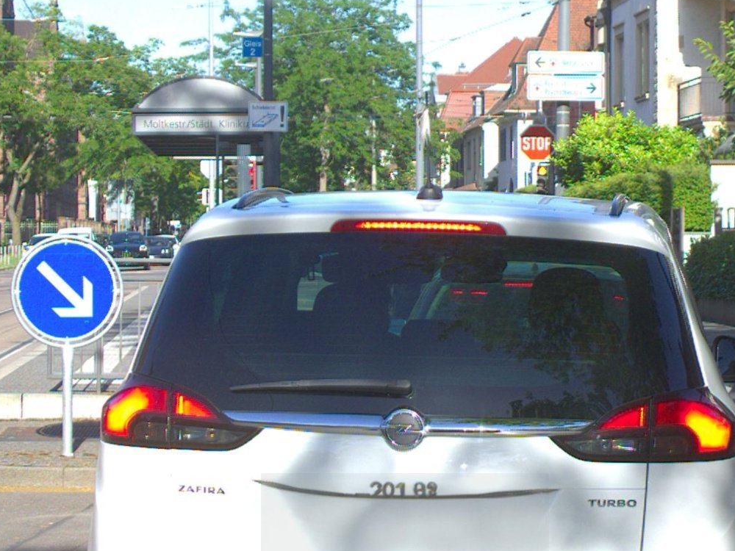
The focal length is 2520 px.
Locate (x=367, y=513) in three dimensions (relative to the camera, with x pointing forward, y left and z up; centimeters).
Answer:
(637, 0, -60)

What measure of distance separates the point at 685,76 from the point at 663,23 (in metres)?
3.49

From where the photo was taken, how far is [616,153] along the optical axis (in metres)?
56.6

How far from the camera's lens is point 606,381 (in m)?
6.34

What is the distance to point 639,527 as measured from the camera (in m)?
6.23

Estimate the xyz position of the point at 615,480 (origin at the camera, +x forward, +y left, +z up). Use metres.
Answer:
(6.18, -0.61, -0.50)

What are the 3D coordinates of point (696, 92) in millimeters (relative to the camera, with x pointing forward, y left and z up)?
(66766, -8727, 4810)

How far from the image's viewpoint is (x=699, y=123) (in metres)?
66.8

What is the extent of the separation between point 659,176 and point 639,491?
1667 inches

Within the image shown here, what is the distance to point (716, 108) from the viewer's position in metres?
66.9

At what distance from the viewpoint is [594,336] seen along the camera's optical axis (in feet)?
20.7

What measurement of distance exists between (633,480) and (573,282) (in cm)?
56

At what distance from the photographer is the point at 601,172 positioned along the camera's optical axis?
5896cm

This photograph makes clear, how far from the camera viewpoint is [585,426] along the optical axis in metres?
6.21

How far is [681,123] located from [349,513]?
5384 centimetres

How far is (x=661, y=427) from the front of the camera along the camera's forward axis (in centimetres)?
628
